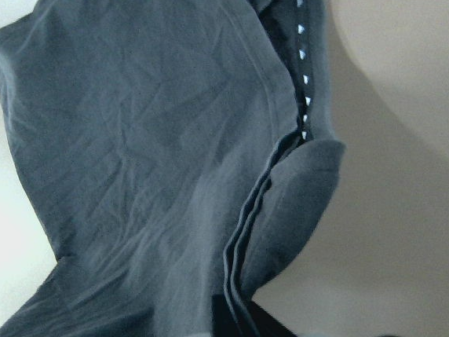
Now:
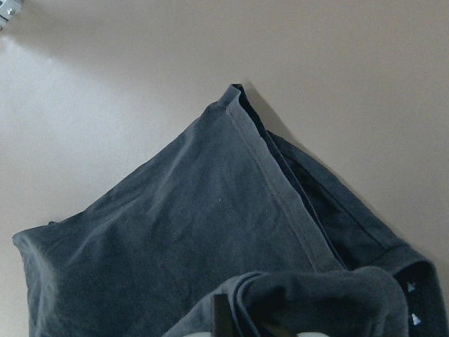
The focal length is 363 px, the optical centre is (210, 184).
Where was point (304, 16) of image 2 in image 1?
out of view
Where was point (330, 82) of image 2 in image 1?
out of view
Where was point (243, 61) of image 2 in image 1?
out of view
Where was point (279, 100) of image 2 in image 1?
out of view
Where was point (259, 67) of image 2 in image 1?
out of view
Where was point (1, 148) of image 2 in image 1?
out of view
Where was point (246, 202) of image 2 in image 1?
out of view
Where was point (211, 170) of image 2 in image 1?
out of view
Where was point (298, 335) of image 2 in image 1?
on the gripper
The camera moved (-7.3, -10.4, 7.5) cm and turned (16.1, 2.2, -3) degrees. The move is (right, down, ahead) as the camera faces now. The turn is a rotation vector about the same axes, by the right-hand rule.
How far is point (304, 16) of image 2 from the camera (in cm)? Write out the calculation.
In image 1: out of view, so can't triangulate
Depth ~ 32.9 cm
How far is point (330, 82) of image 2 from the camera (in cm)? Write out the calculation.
In image 1: out of view, so can't triangulate
Depth ~ 29.6 cm
